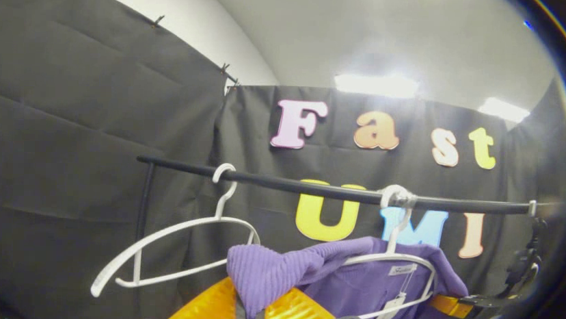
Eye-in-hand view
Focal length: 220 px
Prompt: How far are the surface at (414, 104) and the surface at (413, 61) from each other?
1. 120.1 cm
2. 54.8 cm
3. 81.1 cm
4. 178.0 cm
Response: 4

Prompt: Range to the surface at (143, 256)?
1. 70.6 cm
2. 119.8 cm
Response: 1

Prompt: the depth at the surface at (413, 61)?
1. 219.1 cm
2. 356.2 cm
Response: 1

Prompt: how far away is the surface at (224, 187) from the camera in this shot
1. 367.4 cm
2. 195.9 cm
3. 104.5 cm
4. 55.7 cm
Response: 3

Prompt: Can you tell me which is farther away, the surface at (414, 104) or the surface at (391, 82)?
1. the surface at (414, 104)
2. the surface at (391, 82)
Response: 2

Prompt: What depth would a depth sensor at the camera report for the surface at (176, 288)?
1. 174.7 cm
2. 36.4 cm
3. 79.8 cm
Response: 3

